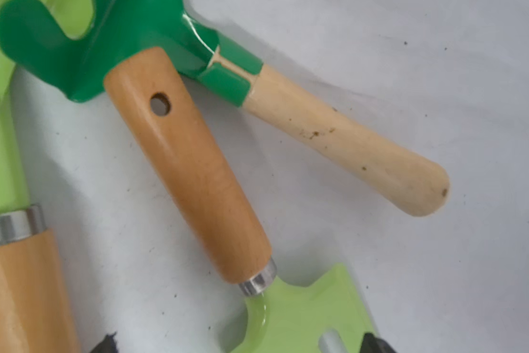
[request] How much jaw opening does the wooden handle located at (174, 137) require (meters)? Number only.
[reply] 0.021
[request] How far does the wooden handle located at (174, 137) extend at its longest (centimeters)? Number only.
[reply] 7.9
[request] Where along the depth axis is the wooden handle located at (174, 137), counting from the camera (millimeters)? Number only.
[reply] 103
